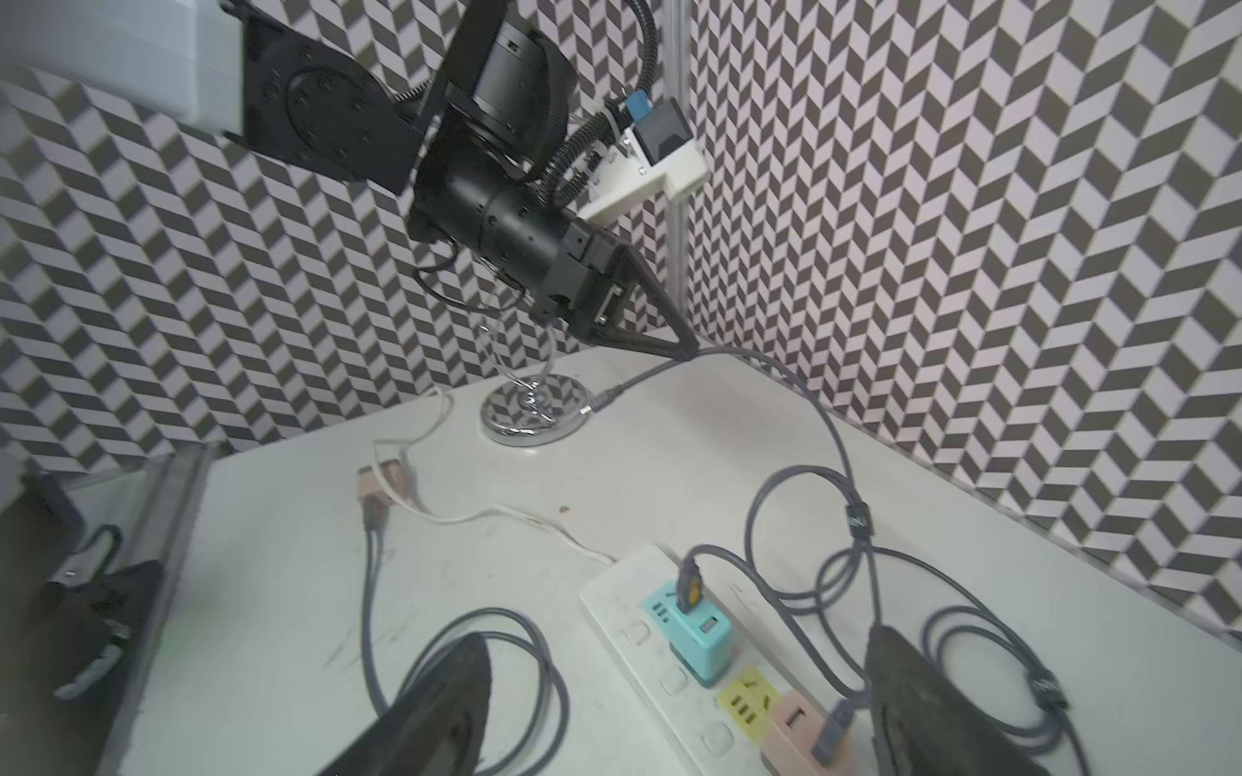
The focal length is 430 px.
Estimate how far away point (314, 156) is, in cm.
24.6
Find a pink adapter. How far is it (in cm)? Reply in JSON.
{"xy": [799, 729], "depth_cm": 22.9}
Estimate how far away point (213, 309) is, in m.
0.511
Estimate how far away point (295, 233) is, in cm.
51.8
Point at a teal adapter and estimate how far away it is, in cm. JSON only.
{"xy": [685, 625], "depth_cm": 27.7}
